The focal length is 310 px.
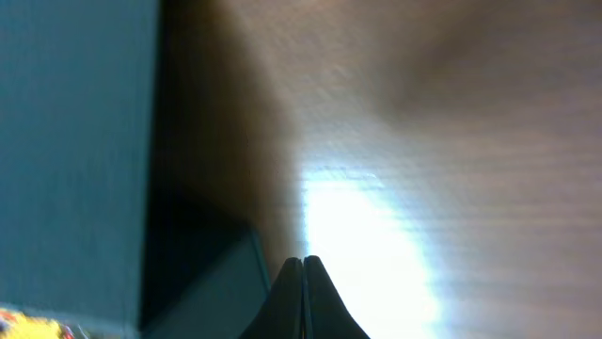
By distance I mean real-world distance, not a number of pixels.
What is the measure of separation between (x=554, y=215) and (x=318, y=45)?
11.4 cm

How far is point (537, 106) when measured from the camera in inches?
4.21

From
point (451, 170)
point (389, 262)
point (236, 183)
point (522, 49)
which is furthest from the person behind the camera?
point (236, 183)

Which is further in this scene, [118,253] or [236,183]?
[236,183]

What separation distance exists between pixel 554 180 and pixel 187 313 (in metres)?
0.151

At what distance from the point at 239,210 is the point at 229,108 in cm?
5.8

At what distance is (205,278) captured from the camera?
13.4 cm

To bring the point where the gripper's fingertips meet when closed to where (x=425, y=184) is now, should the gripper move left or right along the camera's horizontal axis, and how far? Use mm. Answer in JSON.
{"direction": "right", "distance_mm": 55}

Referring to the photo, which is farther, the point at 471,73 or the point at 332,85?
the point at 332,85

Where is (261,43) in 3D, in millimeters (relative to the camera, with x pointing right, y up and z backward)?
(-17, 56, -138)

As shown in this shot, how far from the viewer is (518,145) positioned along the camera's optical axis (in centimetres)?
11.3

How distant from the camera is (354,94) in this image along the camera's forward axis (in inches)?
5.10

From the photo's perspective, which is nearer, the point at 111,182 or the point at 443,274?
the point at 111,182

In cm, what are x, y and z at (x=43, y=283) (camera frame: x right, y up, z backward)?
(-10.9, -4.9, -12.9)

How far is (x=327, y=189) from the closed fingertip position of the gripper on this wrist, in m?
0.061

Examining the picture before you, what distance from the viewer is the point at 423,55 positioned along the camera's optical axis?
0.378ft

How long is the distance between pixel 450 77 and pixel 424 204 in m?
0.054

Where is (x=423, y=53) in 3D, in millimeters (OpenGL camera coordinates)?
(48, 44, -115)

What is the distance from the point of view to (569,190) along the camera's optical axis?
11.1cm

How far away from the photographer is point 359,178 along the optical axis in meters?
0.141

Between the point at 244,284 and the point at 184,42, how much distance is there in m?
0.128

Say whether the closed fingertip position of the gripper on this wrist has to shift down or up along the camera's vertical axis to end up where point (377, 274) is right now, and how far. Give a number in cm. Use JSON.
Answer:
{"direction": "down", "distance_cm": 1.9}

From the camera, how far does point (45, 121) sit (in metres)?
0.135

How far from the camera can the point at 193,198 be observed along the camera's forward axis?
18.6cm

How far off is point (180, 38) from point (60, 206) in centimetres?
9.5

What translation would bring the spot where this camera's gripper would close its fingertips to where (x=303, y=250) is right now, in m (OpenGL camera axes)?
(0.003, -0.010, -0.072)

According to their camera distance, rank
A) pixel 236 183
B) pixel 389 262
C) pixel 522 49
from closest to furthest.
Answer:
pixel 522 49, pixel 389 262, pixel 236 183
